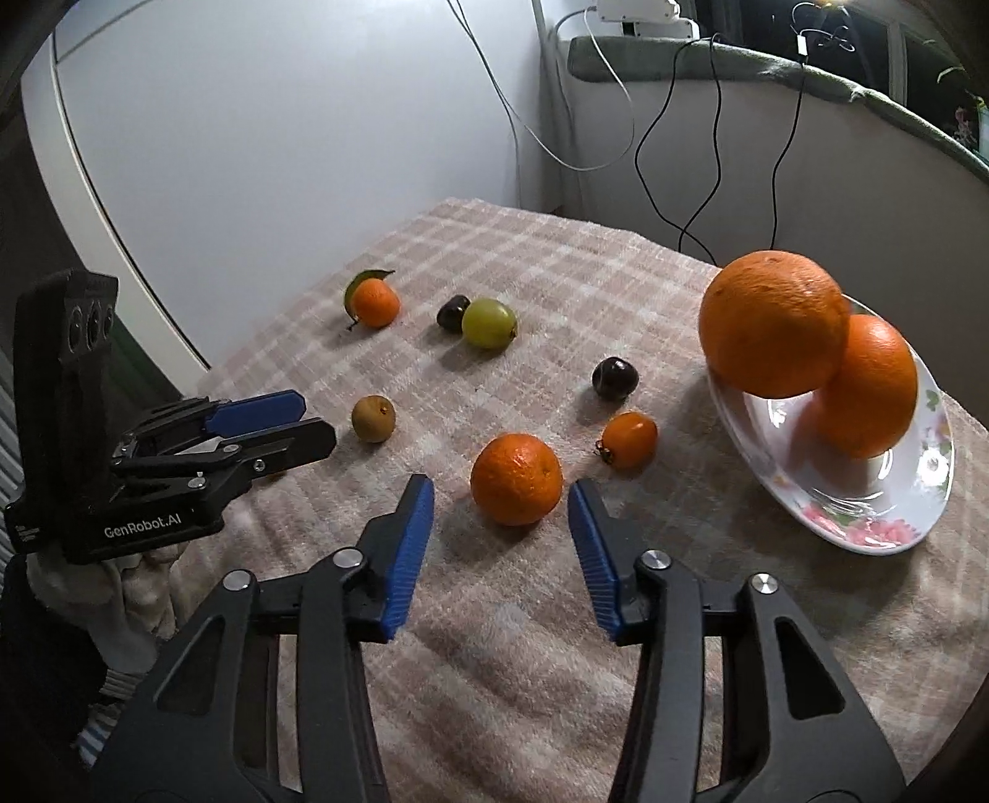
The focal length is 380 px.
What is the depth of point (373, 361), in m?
0.25
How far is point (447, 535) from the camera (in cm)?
16.4
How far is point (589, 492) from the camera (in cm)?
10.8
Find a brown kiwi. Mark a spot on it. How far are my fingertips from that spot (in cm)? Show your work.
Where the fingertips would meet: at (500, 495), depth ≈ 12.9 cm
Brown kiwi: at (372, 416), depth ≈ 19.5 cm
Forward = object depth − fingertip depth = 19.5 − 12.9 = 6.6 cm
Right of the fingertips ≈ -6.7 cm
Down from the fingertips ≈ -2.2 cm
Total distance = √(forward² + right² + down²) = √(6.6² + (-6.7)² + (-2.2)²) = 9.7 cm
